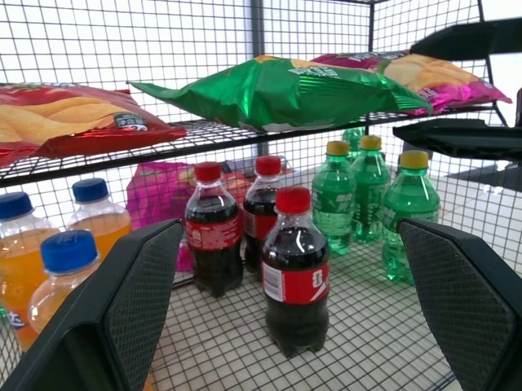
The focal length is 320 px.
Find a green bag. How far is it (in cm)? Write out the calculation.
Location: (271, 94)
Opposite edges: (276, 131), (286, 59)
Span in pixels = sqrt((286 - 276)^2 + (131 - 59)^2) = 73 px
Real span: about 4.8 cm
Depth = focal length * real span / span in pixels = 320 * 4.8 / 73 = 21.0 cm
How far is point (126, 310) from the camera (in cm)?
6.4
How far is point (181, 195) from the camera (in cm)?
47.6
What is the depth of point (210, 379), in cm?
28.2
